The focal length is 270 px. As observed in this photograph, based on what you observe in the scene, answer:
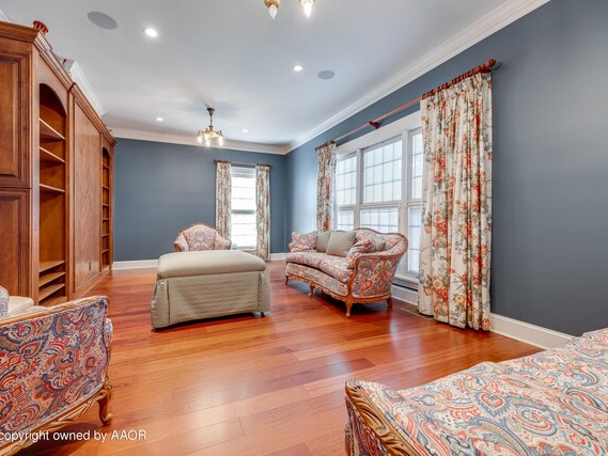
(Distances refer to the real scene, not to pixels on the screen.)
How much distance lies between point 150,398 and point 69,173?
2.77 meters

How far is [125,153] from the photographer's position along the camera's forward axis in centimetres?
547

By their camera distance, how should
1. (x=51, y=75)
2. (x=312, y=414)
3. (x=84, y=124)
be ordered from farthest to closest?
(x=84, y=124) → (x=51, y=75) → (x=312, y=414)

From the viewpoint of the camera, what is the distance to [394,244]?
324 centimetres

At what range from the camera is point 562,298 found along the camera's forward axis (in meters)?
2.12

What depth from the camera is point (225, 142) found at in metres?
6.19

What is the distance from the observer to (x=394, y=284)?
147 inches

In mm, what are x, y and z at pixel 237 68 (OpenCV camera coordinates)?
(-812, -1936, 3278)

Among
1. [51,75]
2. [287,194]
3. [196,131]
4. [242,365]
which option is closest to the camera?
[242,365]

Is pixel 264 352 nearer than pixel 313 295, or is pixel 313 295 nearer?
pixel 264 352

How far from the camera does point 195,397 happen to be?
1.54 meters

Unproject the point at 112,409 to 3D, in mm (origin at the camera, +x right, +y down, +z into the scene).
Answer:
(-1028, 974, 1426)

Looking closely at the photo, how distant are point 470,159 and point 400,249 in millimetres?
1139

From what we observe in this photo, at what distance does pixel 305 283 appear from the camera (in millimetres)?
4221

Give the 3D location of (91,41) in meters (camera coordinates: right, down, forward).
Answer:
(-2.20, -1.93, 2.74)

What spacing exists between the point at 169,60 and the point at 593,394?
410 cm

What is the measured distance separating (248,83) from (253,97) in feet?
1.37

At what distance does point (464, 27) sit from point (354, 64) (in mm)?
1107

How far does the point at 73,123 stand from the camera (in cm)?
303

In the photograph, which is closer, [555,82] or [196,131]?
[555,82]

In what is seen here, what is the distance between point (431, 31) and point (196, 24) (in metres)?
2.26

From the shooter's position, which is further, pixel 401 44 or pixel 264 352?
pixel 401 44

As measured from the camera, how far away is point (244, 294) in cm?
279
